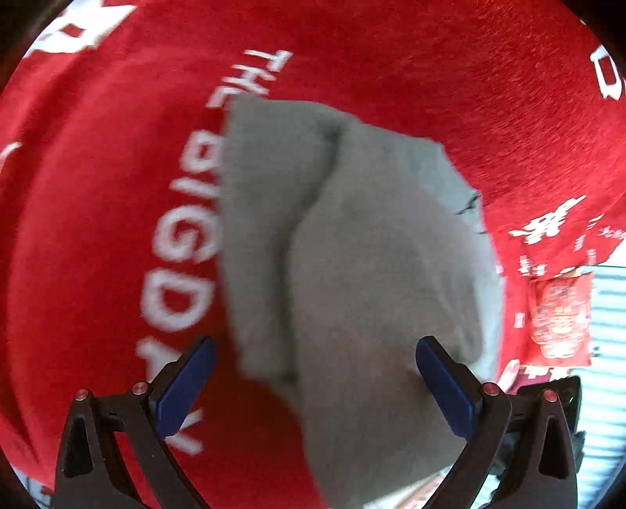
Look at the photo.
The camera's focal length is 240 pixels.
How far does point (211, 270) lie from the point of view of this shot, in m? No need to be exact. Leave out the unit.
0.12
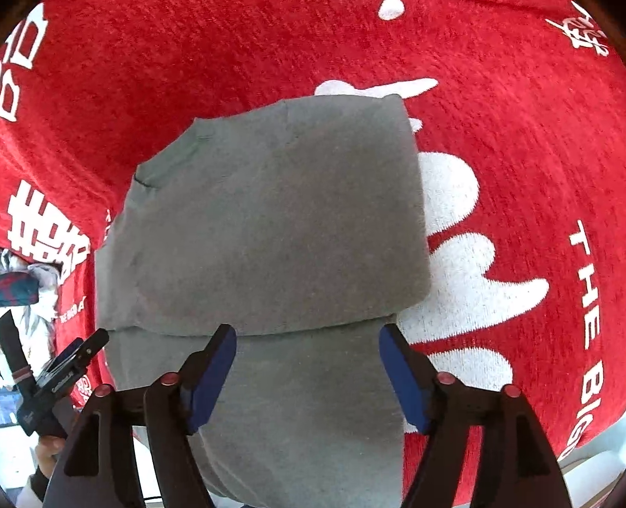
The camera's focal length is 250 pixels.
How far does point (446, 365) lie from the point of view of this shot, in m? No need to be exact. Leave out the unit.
0.13
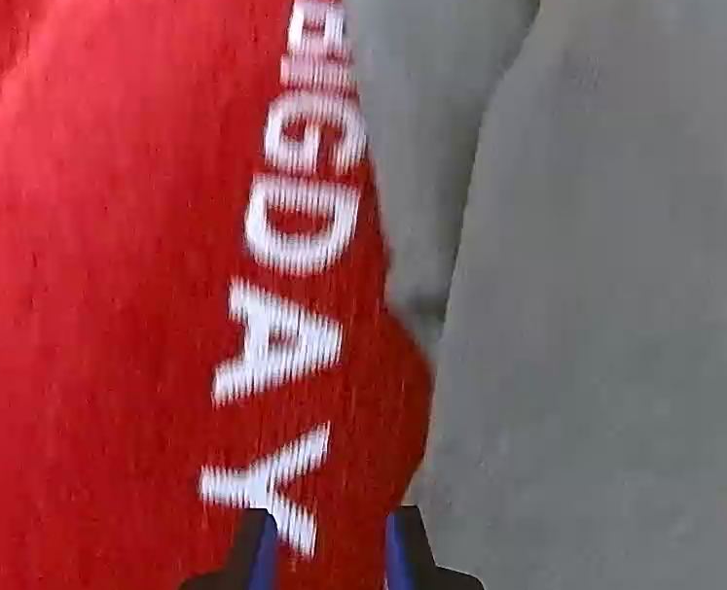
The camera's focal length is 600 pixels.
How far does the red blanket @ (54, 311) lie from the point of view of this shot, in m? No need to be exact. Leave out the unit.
0.17
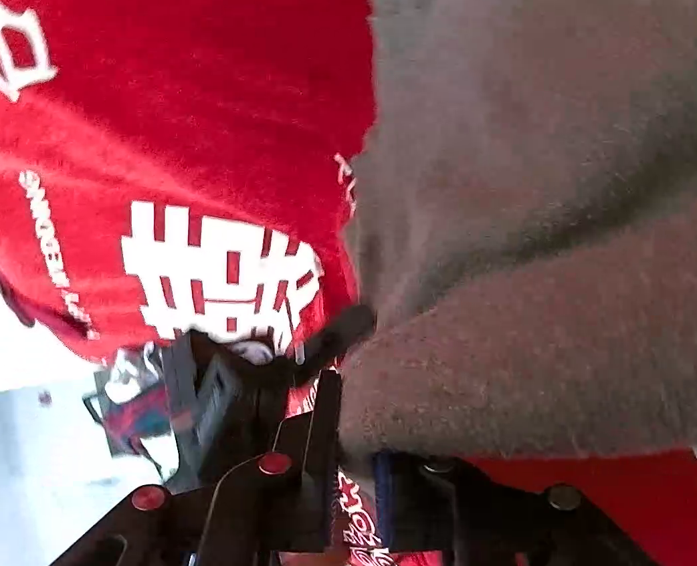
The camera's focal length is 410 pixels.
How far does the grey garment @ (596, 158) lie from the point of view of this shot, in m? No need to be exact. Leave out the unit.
0.11
